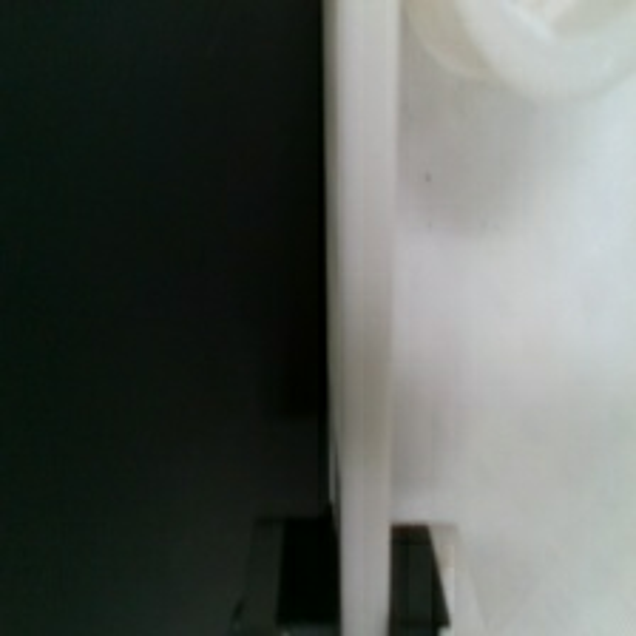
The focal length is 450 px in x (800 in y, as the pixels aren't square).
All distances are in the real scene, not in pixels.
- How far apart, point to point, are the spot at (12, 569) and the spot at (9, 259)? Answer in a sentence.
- The estimated distance from the spot at (9, 259) to the spot at (12, 569) is 4.4 centimeters.
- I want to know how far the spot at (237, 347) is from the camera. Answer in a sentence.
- The range from the camera to the spot at (237, 347) is 9.9 centimeters.
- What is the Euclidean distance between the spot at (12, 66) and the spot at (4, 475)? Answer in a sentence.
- The segment joining the spot at (12, 66) and the spot at (4, 475) has a length of 5.2 centimeters.
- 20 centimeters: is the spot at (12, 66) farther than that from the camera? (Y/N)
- N
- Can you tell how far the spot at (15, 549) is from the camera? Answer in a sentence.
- Along the camera's viewing axis, the spot at (15, 549) is 10.5 centimeters out.
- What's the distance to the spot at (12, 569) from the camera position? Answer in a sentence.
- The camera depth at the spot at (12, 569) is 10.6 centimeters.
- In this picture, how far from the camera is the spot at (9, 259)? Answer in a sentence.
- The distance from the camera to the spot at (9, 259) is 9.2 centimeters.
